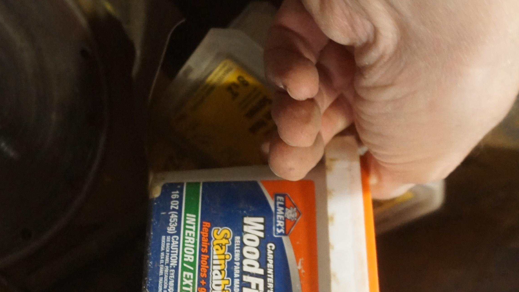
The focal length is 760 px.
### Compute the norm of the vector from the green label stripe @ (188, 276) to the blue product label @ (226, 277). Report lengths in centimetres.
~1.3 cm

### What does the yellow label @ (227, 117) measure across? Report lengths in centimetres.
~3.8 cm

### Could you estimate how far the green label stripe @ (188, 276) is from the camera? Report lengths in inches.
~10.4 in

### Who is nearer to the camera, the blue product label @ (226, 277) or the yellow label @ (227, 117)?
the blue product label

